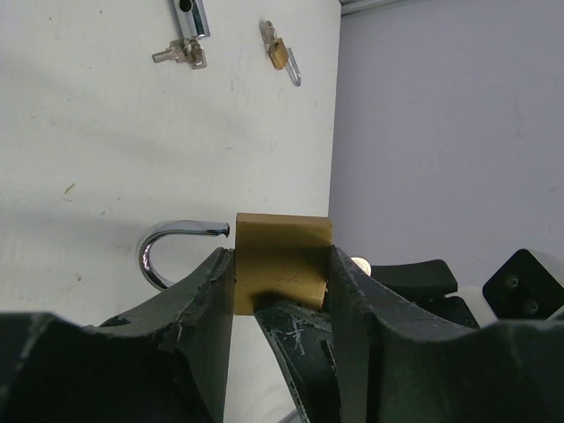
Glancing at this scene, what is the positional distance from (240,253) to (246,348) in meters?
0.305

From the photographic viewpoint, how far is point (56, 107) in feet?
0.728

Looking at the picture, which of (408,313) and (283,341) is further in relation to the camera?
(283,341)

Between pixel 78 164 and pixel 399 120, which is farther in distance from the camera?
pixel 399 120

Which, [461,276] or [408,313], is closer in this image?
[408,313]

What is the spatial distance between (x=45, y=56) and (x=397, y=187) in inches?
20.81

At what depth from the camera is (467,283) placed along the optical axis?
0.544 metres

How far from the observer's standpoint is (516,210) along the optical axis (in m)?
0.523

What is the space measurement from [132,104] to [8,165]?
0.327 ft

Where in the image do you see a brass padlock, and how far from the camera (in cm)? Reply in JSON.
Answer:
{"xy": [281, 255], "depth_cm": 14.3}

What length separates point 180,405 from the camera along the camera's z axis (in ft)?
0.243

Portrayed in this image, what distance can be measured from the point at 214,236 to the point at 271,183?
4.84 inches

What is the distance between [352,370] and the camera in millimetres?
97

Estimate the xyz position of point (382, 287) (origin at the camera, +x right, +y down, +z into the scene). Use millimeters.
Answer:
(28, 21, 99)

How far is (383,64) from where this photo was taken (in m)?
0.647

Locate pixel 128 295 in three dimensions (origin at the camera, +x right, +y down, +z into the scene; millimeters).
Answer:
(-119, 65, 270)

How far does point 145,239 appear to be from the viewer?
0.904ft

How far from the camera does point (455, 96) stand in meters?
0.582
